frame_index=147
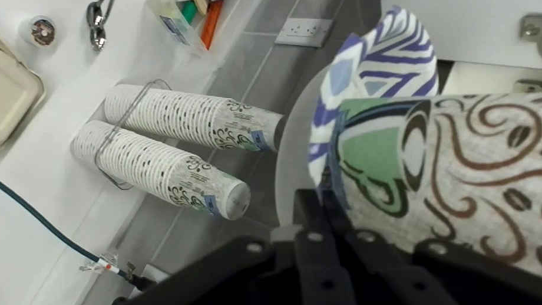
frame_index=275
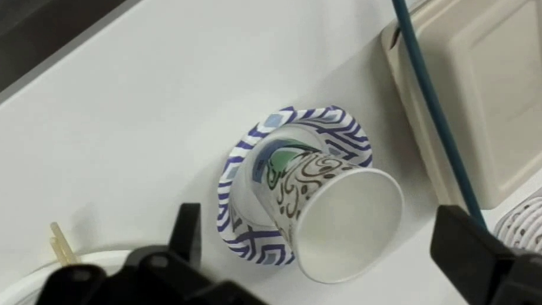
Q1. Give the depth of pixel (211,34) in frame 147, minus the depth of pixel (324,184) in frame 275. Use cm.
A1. 73.3

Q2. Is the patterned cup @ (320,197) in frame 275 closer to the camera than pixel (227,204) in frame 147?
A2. yes

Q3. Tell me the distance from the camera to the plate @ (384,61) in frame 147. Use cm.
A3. 20.2

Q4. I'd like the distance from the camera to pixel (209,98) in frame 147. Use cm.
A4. 74.7

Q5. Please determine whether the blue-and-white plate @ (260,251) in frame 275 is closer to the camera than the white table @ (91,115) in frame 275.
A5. no

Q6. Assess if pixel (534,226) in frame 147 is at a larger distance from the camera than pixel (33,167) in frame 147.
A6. no

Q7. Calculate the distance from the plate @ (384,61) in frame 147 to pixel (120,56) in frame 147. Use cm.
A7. 76.7

